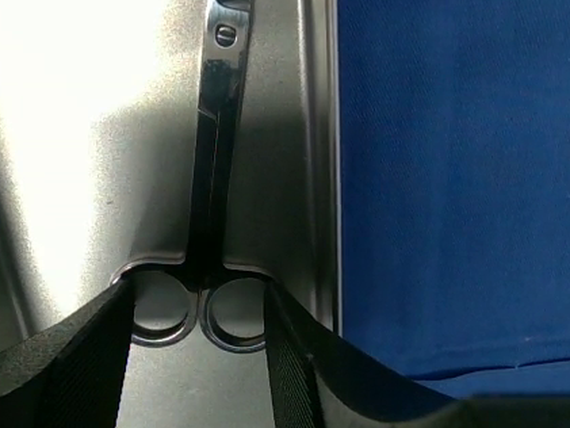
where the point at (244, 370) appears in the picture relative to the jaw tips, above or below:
below
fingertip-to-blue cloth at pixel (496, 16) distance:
10.2 cm
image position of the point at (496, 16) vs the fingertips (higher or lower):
higher
